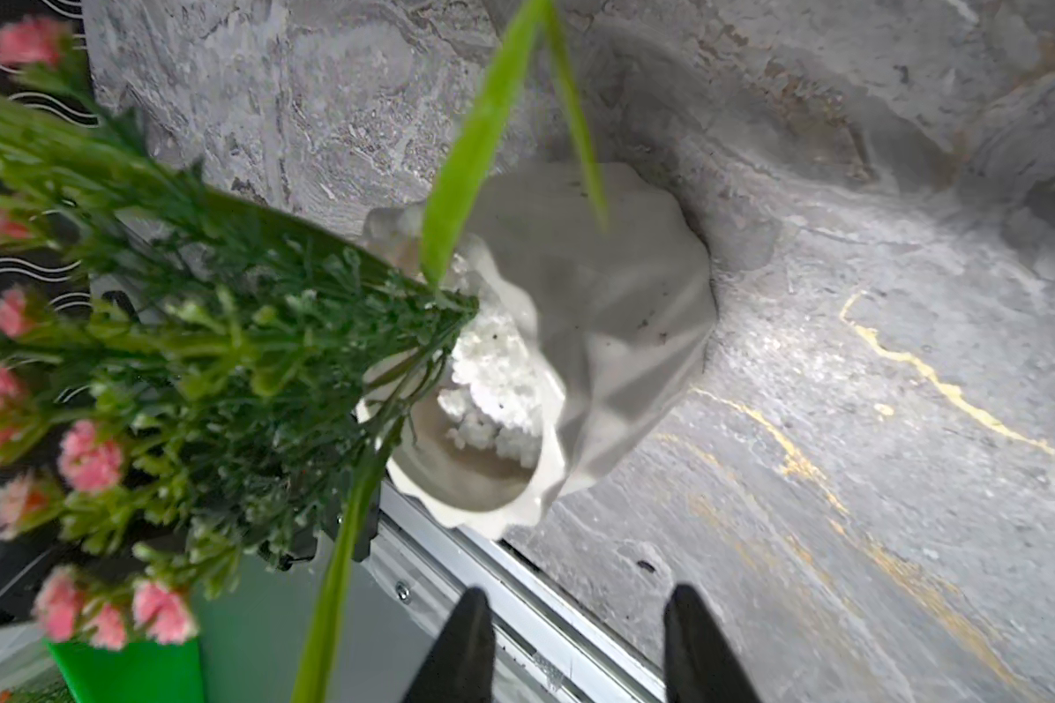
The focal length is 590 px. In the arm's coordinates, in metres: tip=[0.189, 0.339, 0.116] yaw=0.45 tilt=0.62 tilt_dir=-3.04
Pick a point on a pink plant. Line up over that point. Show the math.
Pink plant: pixel (93, 457)
Going straight down, the gripper lands at: (787, 386)
Gap right in the image ~ -0.071 m
Gap up in the image ~ 0.024 m (measured in the arm's xy plane; from this camera angle, the point appears below the landing spot)
Image right, in the arm's axes = (cos(yaw), sin(yaw)) = (cos(0.45), sin(0.45)) = (0.900, 0.435)
Image up, in the arm's axes = (-sin(yaw), cos(yaw)) = (-0.435, 0.900)
Move = gap right * image right + gap up * image up = -0.071 * (0.900, 0.435) + 0.024 * (-0.435, 0.900) = (-0.074, -0.009) m
New position = tip + move = (0.189, 0.339) + (-0.074, -0.009) = (0.115, 0.330) m
Distance to move = sqrt((-0.074)**2 + (-0.009)**2) = 0.075 m
Lined up before moving (within 0.02 m)? 0.075 >= 0.02, so no
